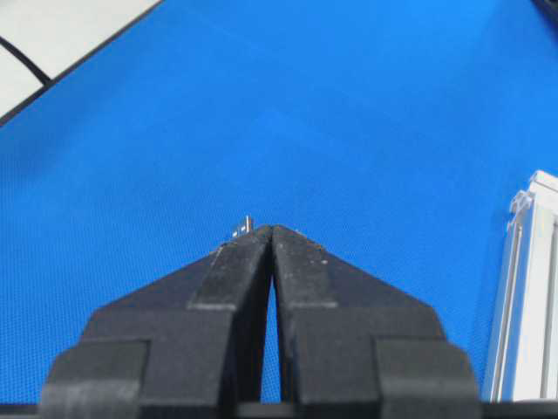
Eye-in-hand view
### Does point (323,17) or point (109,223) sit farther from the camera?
Point (323,17)

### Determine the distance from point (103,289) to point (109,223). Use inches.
About 1.4 inches

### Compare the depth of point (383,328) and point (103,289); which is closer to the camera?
Point (383,328)

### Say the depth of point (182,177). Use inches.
About 11.4 inches

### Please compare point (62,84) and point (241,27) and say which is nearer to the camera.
Point (62,84)

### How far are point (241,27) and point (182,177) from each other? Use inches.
About 5.9 inches

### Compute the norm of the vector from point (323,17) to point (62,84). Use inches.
About 7.8 inches

